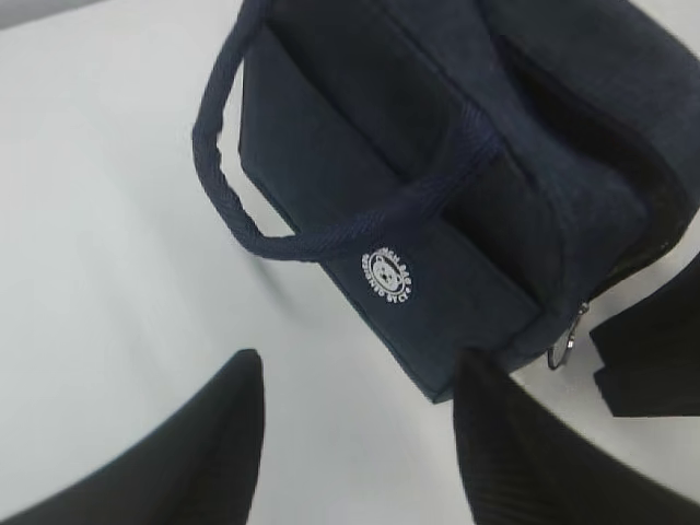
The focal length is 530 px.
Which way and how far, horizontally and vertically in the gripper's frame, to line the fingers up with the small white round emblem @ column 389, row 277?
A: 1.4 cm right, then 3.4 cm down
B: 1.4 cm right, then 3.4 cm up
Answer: A
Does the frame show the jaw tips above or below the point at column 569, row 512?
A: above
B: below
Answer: A
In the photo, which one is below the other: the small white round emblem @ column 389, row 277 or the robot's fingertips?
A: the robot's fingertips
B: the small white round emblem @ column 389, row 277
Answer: A
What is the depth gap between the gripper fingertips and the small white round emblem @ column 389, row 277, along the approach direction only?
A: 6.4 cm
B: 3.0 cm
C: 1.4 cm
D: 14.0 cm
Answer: D
